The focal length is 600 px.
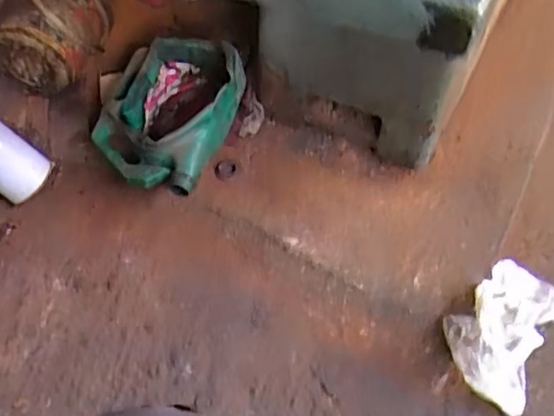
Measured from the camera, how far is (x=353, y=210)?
1.035m

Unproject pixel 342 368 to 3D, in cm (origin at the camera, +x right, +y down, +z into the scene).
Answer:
(9.3, 23.3, 91.6)

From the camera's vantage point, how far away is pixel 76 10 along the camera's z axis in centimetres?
109.0

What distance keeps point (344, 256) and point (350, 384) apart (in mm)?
196

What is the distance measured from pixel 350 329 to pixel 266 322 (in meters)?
0.127

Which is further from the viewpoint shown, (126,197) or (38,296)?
(126,197)

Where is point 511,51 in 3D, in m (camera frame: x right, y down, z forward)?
(0.502, -0.339, 1.350)

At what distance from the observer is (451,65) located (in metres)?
0.945

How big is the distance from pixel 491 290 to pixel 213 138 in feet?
1.640

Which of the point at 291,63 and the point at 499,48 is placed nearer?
the point at 291,63

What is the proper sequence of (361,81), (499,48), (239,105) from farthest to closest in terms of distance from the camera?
1. (499,48)
2. (239,105)
3. (361,81)

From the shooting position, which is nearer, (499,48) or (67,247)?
(67,247)

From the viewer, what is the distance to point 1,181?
3.266 ft

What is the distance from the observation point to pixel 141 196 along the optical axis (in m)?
1.077

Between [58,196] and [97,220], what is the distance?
0.087 m

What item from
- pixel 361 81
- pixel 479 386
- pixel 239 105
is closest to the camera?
pixel 479 386

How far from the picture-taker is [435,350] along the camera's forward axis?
3.047ft

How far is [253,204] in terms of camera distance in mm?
1049

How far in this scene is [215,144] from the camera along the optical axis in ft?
3.479

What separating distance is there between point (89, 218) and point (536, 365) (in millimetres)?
750

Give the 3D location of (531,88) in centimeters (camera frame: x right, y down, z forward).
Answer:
(51.8, -24.7, 129.4)

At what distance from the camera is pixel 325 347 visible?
0.930 meters

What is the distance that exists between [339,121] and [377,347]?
1.315 ft
